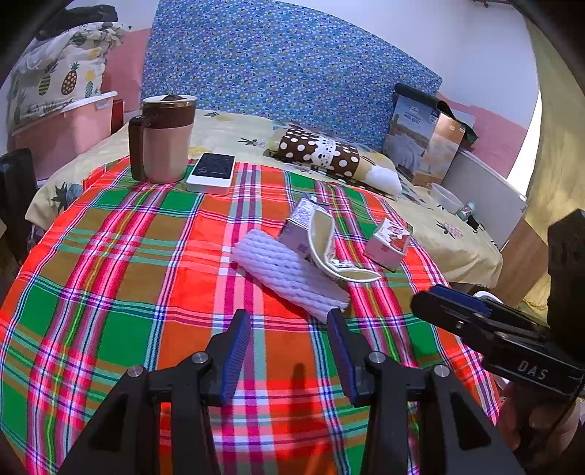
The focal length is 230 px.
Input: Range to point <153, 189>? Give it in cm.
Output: 27.5 centimetres.
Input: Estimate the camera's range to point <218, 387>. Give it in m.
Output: 0.066 metres.
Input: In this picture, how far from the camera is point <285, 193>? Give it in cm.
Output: 35.5 centimetres.
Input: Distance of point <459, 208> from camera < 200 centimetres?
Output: Yes.
